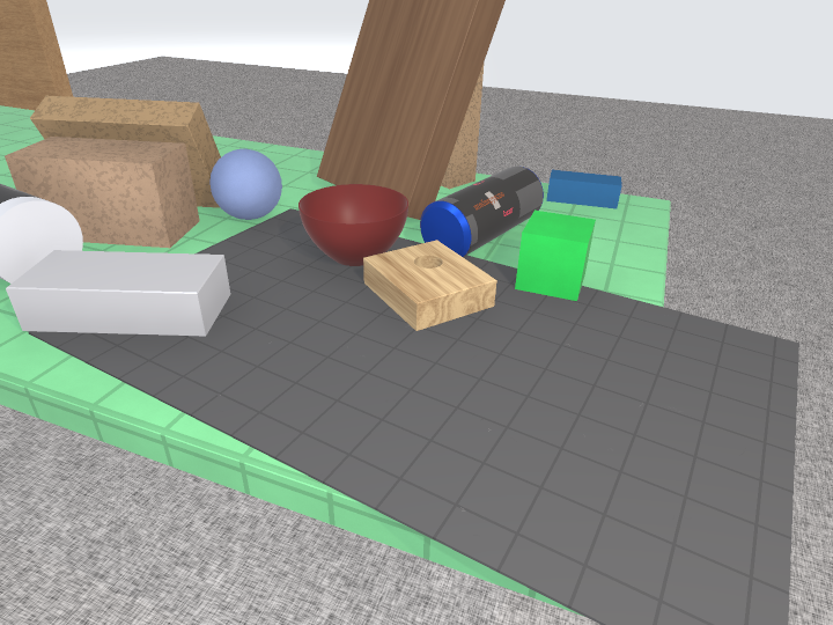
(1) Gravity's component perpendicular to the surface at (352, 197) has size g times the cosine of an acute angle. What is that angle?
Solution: about 78 degrees
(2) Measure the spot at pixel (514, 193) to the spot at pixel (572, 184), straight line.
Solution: about 128mm
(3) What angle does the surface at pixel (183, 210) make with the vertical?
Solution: about 0 degrees
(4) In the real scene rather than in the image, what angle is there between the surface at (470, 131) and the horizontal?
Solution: about 90 degrees
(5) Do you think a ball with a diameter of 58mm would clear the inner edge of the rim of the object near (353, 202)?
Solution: yes
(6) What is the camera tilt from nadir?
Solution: about 58 degrees
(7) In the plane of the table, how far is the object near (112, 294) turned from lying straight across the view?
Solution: about 1 degree
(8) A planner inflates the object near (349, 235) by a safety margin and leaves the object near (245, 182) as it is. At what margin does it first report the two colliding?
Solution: about 60mm
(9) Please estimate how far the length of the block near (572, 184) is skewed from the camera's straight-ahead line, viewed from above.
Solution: about 76 degrees
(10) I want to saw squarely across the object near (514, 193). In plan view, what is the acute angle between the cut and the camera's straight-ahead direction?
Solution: about 52 degrees
